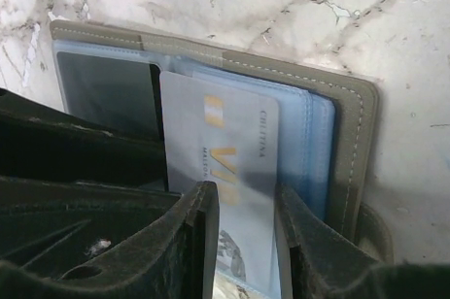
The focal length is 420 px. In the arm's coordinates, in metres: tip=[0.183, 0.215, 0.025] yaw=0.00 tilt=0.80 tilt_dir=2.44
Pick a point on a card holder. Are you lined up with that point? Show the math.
Card holder: at (351, 92)
Going straight down, the gripper lands at: (258, 184)
Offset right in the image ~ 0.031 m
Offset up in the image ~ 0.039 m
Image right, in the arm's axes = (cos(yaw), sin(yaw)) = (cos(0.00), sin(0.00)) = (1.000, 0.000)
Image up, in the arm's axes = (-sin(yaw), cos(yaw)) = (0.000, 1.000)
Move = offset right * image right + offset up * image up = 0.031 * (1.000, 0.000) + 0.039 * (0.000, 1.000) = (0.031, 0.039) m
Target = tip + move = (0.183, 0.215) + (0.031, 0.039) = (0.214, 0.254) m
Length of the move = sqrt(0.031**2 + 0.039**2) = 0.050 m
Lined up (within 0.02 m)? 0.050 >= 0.02, so no
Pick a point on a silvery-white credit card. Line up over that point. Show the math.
Silvery-white credit card: at (220, 118)
Going straight down, the gripper lands at: (258, 184)
Offset right in the image ~ -0.017 m
Offset up in the image ~ 0.023 m
Image right, in the arm's axes = (cos(yaw), sin(yaw)) = (cos(0.00), sin(0.00)) = (1.000, 0.000)
Image up, in the arm's axes = (-sin(yaw), cos(yaw)) = (0.000, 1.000)
Move = offset right * image right + offset up * image up = -0.017 * (1.000, 0.000) + 0.023 * (0.000, 1.000) = (-0.017, 0.023) m
Target = tip + move = (0.183, 0.215) + (-0.017, 0.023) = (0.166, 0.238) m
Length of the move = sqrt((-0.017)**2 + 0.023**2) = 0.029 m
Lined up before moving (within 0.02 m)? 0.029 >= 0.02, so no
